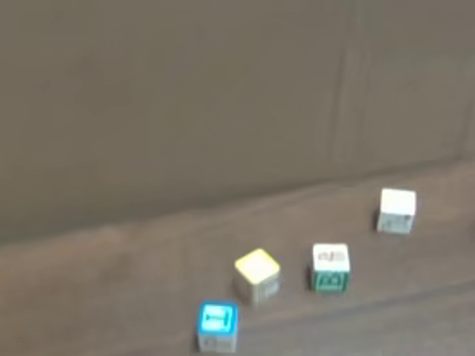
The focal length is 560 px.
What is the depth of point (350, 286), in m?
0.508
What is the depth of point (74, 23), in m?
0.465
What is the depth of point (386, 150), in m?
0.591
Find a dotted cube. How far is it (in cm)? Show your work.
Pixel: (217, 325)
Edges: (218, 301), (218, 351)
Size in the image = 351 - 301 = 50 px
Actual size ≈ 4.2 cm
Distance from the camera = focal length · actual size / size in the image = 560 · 4.2 / 50 = 47.0 cm
